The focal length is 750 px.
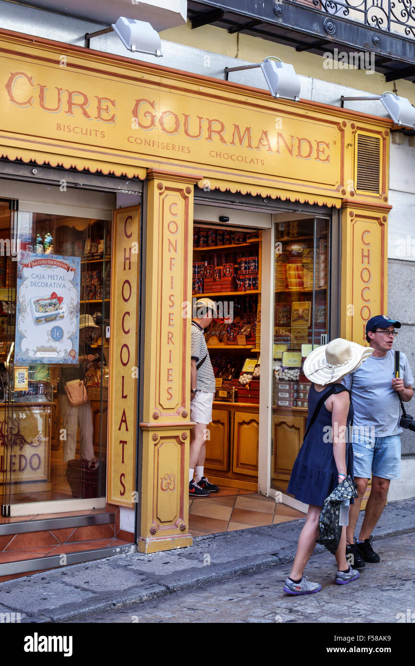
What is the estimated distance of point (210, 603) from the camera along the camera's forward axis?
5102mm

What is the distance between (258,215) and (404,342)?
7.33ft

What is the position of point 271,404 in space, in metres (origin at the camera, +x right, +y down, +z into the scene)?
(0.70, 0.78, 8.10)

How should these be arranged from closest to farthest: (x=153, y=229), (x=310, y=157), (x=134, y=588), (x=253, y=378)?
1. (x=134, y=588)
2. (x=153, y=229)
3. (x=310, y=157)
4. (x=253, y=378)

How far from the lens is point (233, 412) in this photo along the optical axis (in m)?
8.84

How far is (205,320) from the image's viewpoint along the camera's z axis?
8.29 m

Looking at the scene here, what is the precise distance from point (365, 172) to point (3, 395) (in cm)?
436

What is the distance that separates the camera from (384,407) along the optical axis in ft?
19.7

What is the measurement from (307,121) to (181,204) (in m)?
1.82

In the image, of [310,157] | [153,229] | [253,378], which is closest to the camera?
[153,229]

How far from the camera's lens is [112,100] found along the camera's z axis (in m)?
6.03

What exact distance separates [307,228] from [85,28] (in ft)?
9.80

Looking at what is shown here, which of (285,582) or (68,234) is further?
(68,234)

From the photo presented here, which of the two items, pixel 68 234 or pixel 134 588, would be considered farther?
pixel 68 234

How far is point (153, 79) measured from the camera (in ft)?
20.6

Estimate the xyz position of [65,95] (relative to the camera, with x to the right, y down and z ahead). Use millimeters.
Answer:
(-1095, -1840, 5785)

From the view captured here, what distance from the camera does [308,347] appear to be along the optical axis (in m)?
7.80

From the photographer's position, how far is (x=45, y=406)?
6.45m

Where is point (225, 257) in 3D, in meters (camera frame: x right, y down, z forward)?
(0.24, -0.98, 9.63)

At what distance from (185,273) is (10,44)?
226 cm

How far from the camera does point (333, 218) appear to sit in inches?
305

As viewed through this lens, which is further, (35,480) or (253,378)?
(253,378)

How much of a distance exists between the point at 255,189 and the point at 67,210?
5.74 feet
